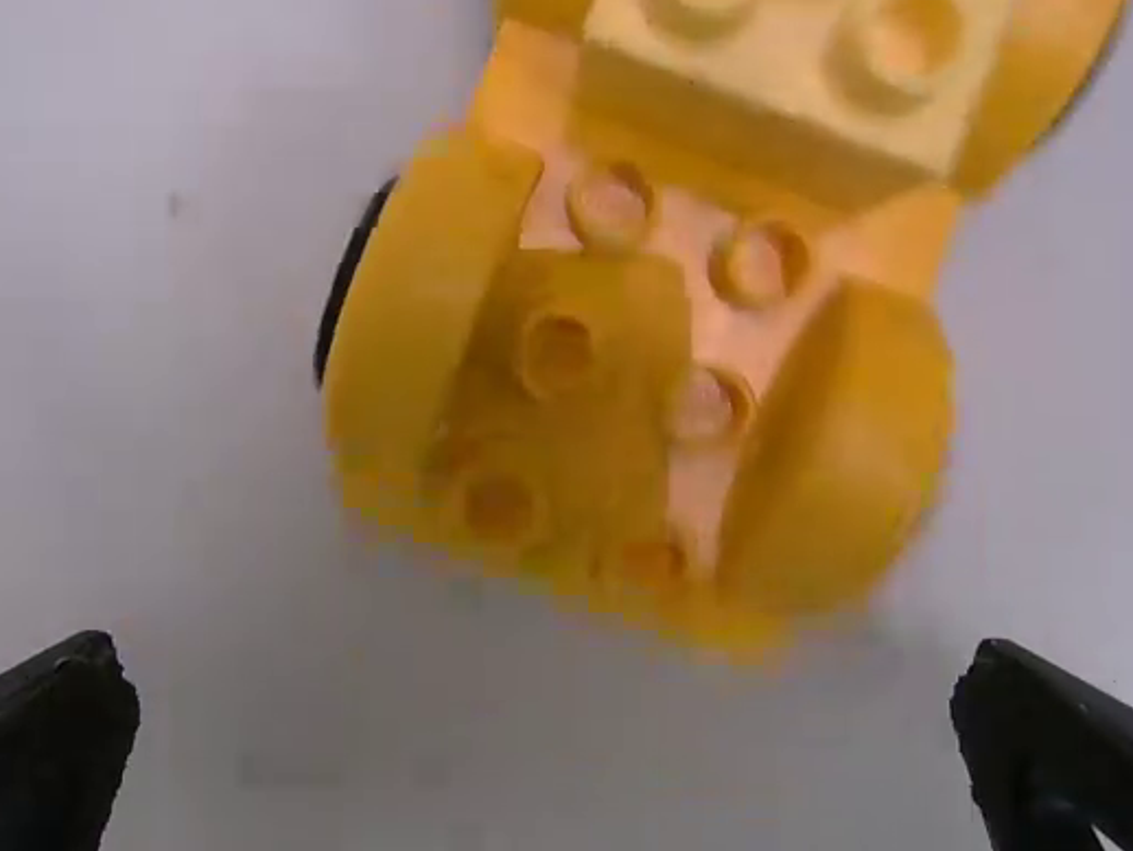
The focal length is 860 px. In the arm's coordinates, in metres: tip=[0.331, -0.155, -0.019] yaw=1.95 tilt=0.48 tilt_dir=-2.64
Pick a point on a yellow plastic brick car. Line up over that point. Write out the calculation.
Yellow plastic brick car: pixel (633, 357)
Spot straight below the gripper: (548, 649)
Gap right in the picture ≈ 0.010 m
Gap up in the picture ≈ 0.036 m
Picture right, in the arm's axes = (cos(yaw), sin(yaw)) = (cos(1.95), sin(1.95)) = (-0.370, 0.929)
Picture up, in the arm's axes = (-sin(yaw), cos(yaw)) = (-0.929, -0.370)
Move = gap right × picture right + gap up × picture up = 0.010 × (-0.370, 0.929) + 0.036 × (-0.929, -0.370) = (-0.037, -0.004) m
New position = tip + move = (0.331, -0.155) + (-0.037, -0.004) = (0.294, -0.159) m
Length of the move = √((-0.037)² + (-0.004)²) = 0.037 m
Already lined up (within 0.02 m)? 0.037 ≥ 0.02, so no
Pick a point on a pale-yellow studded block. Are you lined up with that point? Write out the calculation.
Pale-yellow studded block: pixel (797, 16)
Spot straight below the gripper: (548, 649)
Gap right in the picture ≈ 0.023 m
Gap up in the picture ≈ 0.062 m
Picture right, in the arm's axes = (cos(yaw), sin(yaw)) = (cos(1.95), sin(1.95)) = (-0.370, 0.929)
Picture up, in the arm's axes = (-sin(yaw), cos(yaw)) = (-0.929, -0.370)
Move = gap right × picture right + gap up × picture up = 0.023 × (-0.370, 0.929) + 0.062 × (-0.929, -0.370) = (-0.066, -0.002) m
New position = tip + move = (0.331, -0.155) + (-0.066, -0.002) = (0.265, -0.157) m
Length of the move = √((-0.066)² + (-0.002)²) = 0.066 m
Lined up (within 0.02 m)? 0.066 ≥ 0.02, so no
